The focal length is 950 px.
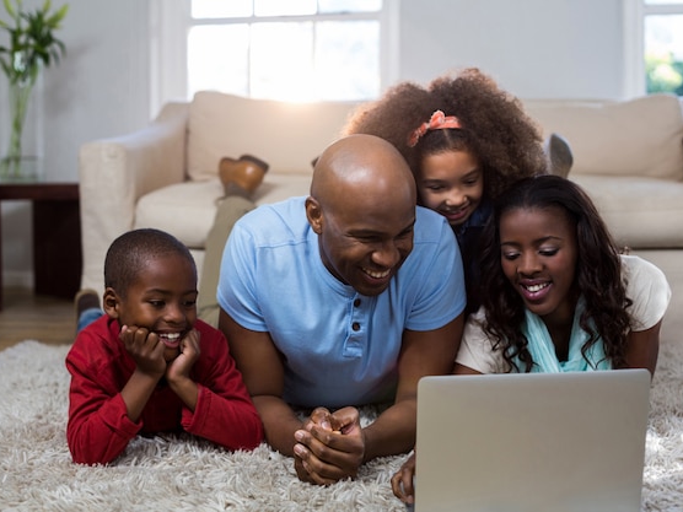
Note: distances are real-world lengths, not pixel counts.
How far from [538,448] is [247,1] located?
10.9 ft

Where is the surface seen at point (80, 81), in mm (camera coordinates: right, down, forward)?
(-1167, -780, 4258)

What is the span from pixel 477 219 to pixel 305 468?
719 millimetres

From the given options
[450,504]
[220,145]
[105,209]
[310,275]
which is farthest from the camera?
[220,145]

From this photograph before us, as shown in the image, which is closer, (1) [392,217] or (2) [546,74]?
(1) [392,217]

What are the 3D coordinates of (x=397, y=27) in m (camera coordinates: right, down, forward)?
(0.24, -0.98, 4.05)

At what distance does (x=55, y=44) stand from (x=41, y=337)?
169 centimetres

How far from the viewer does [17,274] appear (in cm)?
439

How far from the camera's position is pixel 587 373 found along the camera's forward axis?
4.28ft

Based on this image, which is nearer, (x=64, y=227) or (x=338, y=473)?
(x=338, y=473)

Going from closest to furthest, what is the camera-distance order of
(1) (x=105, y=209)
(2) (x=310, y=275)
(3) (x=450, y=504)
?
(3) (x=450, y=504)
(2) (x=310, y=275)
(1) (x=105, y=209)

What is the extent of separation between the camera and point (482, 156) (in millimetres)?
2016

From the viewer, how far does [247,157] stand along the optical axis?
122 inches

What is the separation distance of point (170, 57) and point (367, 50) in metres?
0.91

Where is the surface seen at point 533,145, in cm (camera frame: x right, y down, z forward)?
(43, -25, 213)

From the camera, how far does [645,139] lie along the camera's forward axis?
3392 millimetres

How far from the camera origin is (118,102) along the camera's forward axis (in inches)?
167

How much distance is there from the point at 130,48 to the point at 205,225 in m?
1.60

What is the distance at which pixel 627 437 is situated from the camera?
134 centimetres

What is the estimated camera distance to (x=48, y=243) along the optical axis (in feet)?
13.5

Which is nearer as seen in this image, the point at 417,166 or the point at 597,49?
the point at 417,166

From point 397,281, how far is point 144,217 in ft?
4.94

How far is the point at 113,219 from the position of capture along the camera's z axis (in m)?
3.02
